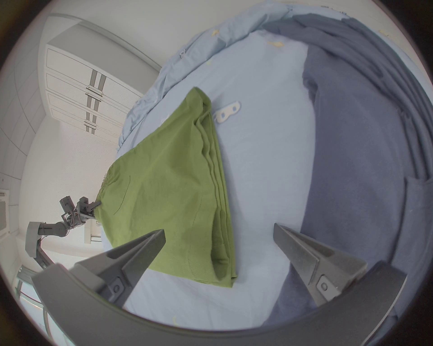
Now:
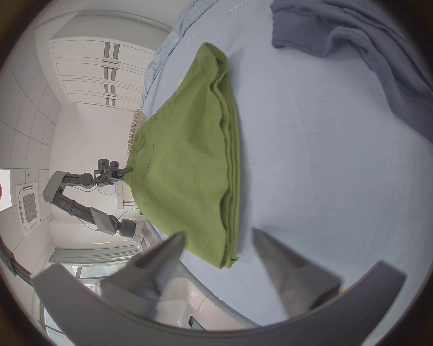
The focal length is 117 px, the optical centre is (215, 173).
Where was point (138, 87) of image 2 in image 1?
[119, 123]
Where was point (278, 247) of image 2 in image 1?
on the gripper
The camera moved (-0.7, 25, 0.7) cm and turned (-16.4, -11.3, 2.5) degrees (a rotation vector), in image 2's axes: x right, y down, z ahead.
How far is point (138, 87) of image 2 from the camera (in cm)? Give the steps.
Same point in image 1: (119, 123)
Lens distortion: too large to triangulate
Depth ≈ 131.5 cm
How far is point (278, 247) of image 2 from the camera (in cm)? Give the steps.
Same point in image 1: it moves with the camera, so can't triangulate
Depth ≈ 6.7 cm
